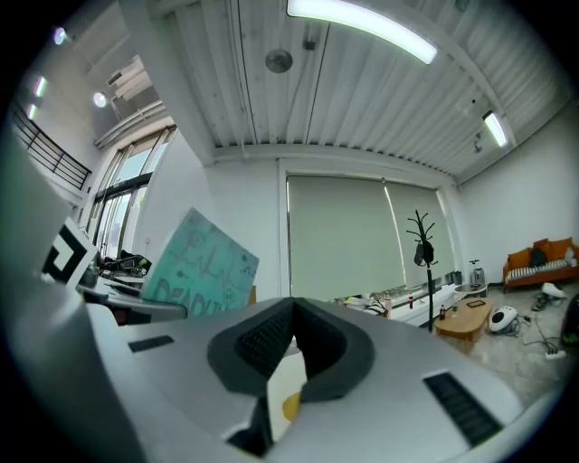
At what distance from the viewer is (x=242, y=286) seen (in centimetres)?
27.9

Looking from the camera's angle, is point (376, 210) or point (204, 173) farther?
point (376, 210)

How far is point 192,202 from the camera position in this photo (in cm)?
162.6

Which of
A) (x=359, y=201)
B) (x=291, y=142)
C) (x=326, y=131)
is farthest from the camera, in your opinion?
(x=359, y=201)

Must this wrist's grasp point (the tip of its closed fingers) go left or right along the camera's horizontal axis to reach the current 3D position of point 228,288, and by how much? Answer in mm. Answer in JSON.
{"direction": "left", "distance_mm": 119}

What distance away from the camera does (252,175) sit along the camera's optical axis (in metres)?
1.793

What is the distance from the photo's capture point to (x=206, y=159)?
166.3 cm

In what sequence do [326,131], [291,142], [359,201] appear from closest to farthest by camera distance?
[326,131], [291,142], [359,201]

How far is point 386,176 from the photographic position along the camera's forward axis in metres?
2.100

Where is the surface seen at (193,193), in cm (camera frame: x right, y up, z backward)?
(-142.4, 56.5, -166.1)

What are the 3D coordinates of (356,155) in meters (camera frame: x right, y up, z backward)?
(1.023, 1.233, -1.917)

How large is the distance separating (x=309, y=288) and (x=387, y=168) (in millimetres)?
2487

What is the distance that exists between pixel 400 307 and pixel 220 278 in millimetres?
2578

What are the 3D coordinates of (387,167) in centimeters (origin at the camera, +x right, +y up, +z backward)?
(172.7, 118.9, -207.8)

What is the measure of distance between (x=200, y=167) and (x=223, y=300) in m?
2.337

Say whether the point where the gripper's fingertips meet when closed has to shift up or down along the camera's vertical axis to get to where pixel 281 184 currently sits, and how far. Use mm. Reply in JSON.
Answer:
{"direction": "up", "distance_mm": 685}

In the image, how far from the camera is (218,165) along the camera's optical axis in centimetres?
181.0

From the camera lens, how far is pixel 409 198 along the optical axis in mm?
2178

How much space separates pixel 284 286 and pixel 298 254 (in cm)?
45.6

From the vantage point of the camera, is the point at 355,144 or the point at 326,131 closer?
the point at 326,131

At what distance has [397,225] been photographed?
1984mm

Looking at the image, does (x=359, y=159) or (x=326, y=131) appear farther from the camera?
(x=359, y=159)

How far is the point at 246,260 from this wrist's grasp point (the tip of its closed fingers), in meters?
0.221

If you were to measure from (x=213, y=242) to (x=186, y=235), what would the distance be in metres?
0.052

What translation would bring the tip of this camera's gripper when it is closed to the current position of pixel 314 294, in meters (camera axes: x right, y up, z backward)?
(0.271, -0.714, -1.501)

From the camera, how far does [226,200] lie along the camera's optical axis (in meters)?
1.665

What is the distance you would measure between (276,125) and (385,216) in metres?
2.154
